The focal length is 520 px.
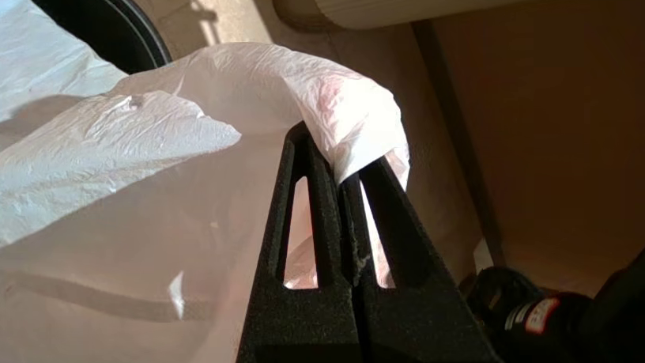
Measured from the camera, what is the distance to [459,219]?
1.43m

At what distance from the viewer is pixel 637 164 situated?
107.1cm

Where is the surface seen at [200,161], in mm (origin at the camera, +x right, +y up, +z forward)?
(-45, 7, 185)

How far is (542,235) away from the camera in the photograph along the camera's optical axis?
139.3 centimetres

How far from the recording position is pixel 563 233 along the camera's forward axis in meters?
1.35

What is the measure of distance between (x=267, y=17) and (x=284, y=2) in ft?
0.15

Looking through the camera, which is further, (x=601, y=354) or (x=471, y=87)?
(x=471, y=87)

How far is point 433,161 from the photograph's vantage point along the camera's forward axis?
1.32m

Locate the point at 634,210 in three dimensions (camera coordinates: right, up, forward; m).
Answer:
(0.665, -0.061, 1.158)

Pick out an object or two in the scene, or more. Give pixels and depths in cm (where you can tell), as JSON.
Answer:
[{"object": "bin", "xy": [91, 7], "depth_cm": 44.8}, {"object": "new bag", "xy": [13, 181]}]

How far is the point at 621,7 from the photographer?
0.89m

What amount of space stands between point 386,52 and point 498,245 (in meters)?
0.69

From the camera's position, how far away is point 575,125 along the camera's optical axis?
111.5cm

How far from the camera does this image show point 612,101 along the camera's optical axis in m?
1.02

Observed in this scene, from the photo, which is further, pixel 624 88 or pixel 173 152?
pixel 624 88

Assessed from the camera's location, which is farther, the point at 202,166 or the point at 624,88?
the point at 624,88

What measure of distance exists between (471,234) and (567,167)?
0.36m

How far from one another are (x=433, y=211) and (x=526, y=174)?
0.788 ft
